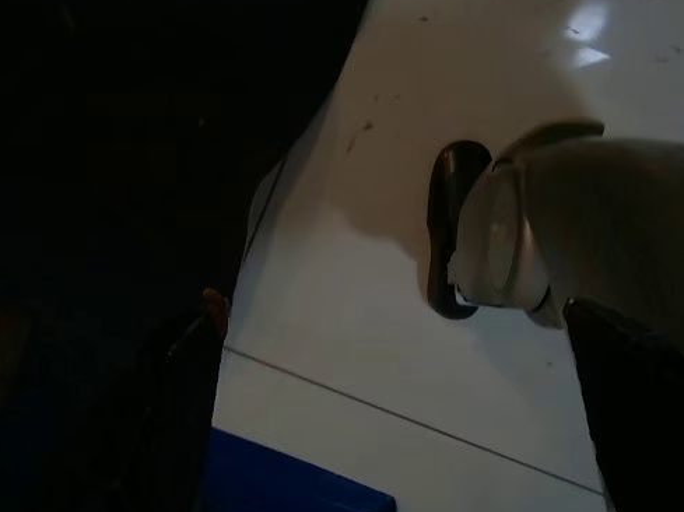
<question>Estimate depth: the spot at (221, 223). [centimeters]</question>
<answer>Its depth is about 53.0 cm.</answer>
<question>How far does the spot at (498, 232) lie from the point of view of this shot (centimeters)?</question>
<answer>It's about 27.2 cm away.</answer>
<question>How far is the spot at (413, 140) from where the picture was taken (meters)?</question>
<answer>Around 0.558 m.</answer>
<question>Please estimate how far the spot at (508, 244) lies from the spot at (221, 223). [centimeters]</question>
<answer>Best guess: 32.7 cm.</answer>
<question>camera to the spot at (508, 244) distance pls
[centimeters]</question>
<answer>That's 26.3 cm.</answer>
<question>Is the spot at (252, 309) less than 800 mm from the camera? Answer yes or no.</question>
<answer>yes</answer>
